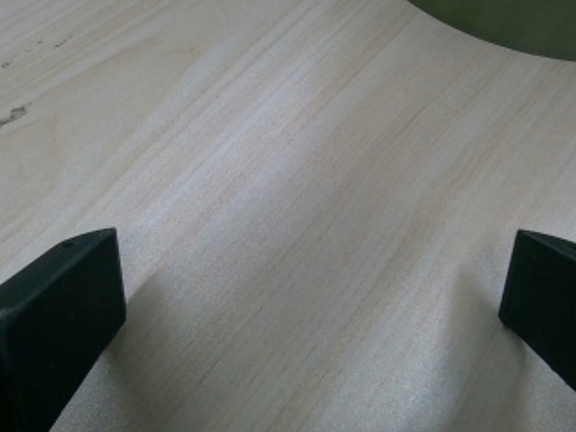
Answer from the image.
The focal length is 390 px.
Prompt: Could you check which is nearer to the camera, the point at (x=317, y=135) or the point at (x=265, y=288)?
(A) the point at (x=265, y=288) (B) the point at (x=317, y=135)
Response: A

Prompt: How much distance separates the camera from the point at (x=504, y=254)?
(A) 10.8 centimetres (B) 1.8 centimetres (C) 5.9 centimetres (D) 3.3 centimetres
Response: A

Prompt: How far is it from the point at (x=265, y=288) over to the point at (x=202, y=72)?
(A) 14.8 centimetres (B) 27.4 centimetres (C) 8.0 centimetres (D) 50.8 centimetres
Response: C

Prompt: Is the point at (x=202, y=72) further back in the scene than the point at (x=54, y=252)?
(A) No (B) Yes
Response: B

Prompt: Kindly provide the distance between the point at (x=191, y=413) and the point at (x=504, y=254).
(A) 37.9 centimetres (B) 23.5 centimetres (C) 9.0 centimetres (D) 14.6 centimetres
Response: C

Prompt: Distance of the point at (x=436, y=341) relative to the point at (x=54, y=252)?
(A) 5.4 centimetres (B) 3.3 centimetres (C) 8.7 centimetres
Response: C

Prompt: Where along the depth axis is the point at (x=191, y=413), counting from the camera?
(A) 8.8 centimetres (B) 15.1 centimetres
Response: A

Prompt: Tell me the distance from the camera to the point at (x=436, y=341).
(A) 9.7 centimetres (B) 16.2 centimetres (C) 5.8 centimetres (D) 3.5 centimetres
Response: A

